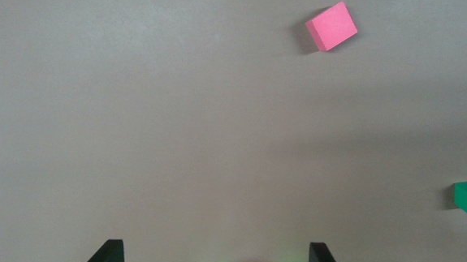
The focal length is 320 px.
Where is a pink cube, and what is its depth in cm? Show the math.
Location: (332, 26)
Endpoints: (323, 11), (340, 42)
Size in pixels = √((340 − 323)² + (42 − 11)²) = 35 px
Real size ≈ 5.9 cm
Depth = focal length × real size ÷ size in pixels = 320 × 5.9 ÷ 35 = 53.9 cm
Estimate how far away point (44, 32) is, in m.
0.612
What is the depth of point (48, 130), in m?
0.668
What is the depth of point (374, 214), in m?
0.693
